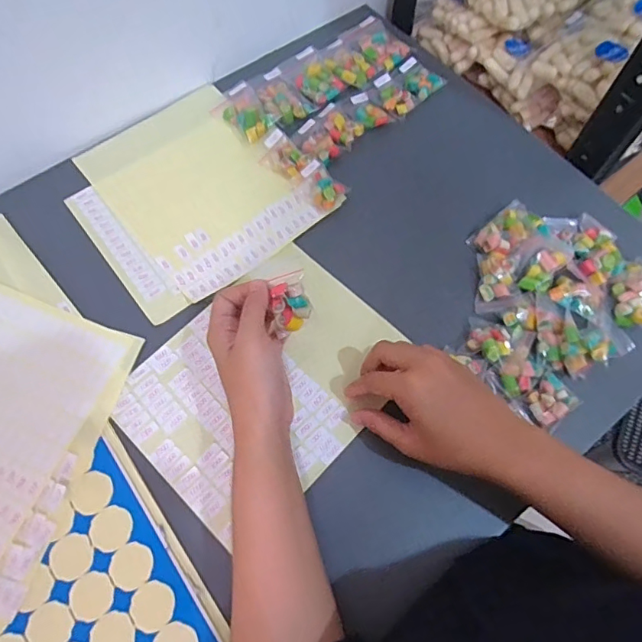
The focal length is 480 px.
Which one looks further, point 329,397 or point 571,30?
point 571,30

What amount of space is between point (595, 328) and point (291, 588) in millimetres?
308

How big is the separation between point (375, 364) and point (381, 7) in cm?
47.6

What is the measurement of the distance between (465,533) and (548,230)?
26.1cm

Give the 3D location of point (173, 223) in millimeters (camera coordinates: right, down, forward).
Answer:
(-136, -90, 443)

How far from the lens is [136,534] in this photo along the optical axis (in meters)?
0.340

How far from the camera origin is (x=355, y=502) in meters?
0.354

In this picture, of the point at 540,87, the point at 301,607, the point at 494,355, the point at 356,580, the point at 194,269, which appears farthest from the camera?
the point at 540,87

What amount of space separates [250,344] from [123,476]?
0.152 m

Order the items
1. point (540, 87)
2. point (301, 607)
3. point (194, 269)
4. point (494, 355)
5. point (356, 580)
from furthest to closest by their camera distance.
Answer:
1. point (540, 87)
2. point (194, 269)
3. point (494, 355)
4. point (356, 580)
5. point (301, 607)

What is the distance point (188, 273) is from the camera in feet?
1.380

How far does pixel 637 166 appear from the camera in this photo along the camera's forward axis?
41.14 inches

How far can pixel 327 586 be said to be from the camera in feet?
0.980

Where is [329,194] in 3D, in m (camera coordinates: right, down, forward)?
(0.008, -0.116, 0.441)

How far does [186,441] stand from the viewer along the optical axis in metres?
0.366

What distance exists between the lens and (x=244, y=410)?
0.308 m

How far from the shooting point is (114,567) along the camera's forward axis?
13.09 inches

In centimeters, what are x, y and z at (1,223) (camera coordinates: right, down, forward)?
(-29.3, -8.9, 44.2)

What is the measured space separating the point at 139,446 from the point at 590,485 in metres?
0.310

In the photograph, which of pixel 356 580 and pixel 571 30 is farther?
pixel 571 30

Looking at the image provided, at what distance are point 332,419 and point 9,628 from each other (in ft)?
0.834

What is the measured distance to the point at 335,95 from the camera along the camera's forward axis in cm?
49.5

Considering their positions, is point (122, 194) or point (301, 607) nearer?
point (301, 607)
